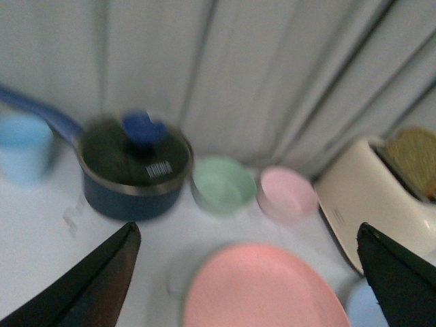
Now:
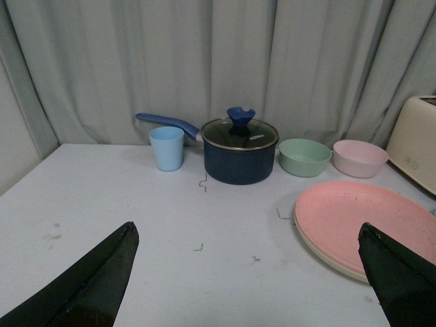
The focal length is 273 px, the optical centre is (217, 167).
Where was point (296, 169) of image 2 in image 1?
[209, 207]
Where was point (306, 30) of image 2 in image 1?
[263, 25]
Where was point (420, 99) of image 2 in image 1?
[369, 145]
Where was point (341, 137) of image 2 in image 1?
[274, 163]
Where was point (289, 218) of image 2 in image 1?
[180, 295]
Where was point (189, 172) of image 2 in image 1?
[56, 191]
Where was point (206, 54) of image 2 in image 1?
[101, 15]
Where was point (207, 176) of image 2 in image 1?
[83, 203]
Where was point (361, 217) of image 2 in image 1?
[270, 300]
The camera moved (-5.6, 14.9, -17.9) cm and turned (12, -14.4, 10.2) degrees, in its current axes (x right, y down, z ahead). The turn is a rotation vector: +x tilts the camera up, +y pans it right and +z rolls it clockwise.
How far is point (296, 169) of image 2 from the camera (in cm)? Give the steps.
In image 1: (209, 207)
Lens distortion: small
Corrected for the turn = (209, 207) rotated by (-12, 14.4, -10.2) degrees = (293, 265)
Disparity in y = 265 - 169 = 96 px
Pixels from centre = 265 - 167 = 98 px
Depth = (focal length * move down - pixels from centre * move ahead) / disparity = (273 * 14.9 - 98 * (-17.9)) / 96 = (4067.7 - (-1754.2)) / 96 = 5821.9 / 96 = 60.6 cm
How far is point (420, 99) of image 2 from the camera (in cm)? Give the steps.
In image 1: (369, 145)
Lens distortion: small
Corrected for the turn = (369, 145) rotated by (-12, 14.4, -10.2) degrees = (472, 165)
Disparity in y = 165 - 99 = 66 px
Pixels from centre = 165 - 167 = -2 px
Depth = (focal length * move down - pixels from centre * move ahead) / disparity = (273 * 14.9 - (-2) * (-17.9)) / 66 = (4067.7 - 35.8) / 66 = 4031.9 / 66 = 61.1 cm
